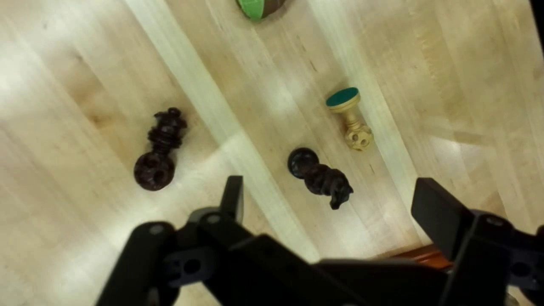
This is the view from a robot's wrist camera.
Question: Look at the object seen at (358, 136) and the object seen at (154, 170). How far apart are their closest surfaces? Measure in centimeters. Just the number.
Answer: 12

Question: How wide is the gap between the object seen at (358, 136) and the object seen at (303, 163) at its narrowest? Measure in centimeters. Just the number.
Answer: 3

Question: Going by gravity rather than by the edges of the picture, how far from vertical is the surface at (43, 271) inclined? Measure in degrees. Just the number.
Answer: 90

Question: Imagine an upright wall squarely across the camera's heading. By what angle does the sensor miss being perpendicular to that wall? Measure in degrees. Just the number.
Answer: 17

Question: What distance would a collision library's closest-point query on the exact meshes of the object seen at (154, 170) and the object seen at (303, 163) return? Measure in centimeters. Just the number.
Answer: 10

